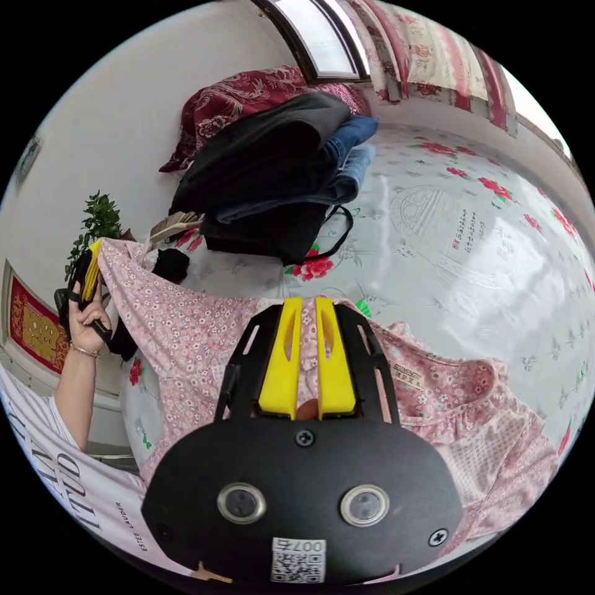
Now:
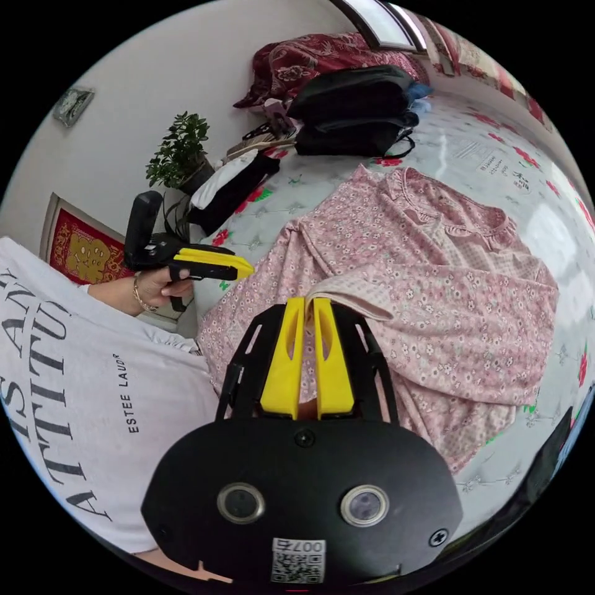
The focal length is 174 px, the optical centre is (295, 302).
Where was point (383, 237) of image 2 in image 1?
hidden
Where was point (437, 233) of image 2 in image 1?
hidden
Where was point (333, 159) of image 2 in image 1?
[240, 264]
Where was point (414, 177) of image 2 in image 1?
hidden
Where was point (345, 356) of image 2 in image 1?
on the gripper
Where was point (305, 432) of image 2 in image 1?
on the gripper
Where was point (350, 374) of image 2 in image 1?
on the gripper
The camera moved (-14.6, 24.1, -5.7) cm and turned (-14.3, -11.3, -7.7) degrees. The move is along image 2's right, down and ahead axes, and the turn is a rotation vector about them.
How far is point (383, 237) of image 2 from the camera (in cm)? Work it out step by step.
Same point in image 1: hidden, so can't triangulate
Estimated depth ≈ 26.1 cm
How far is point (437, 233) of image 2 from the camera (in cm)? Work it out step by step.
Same point in image 1: hidden, so can't triangulate
Estimated depth ≈ 21.7 cm
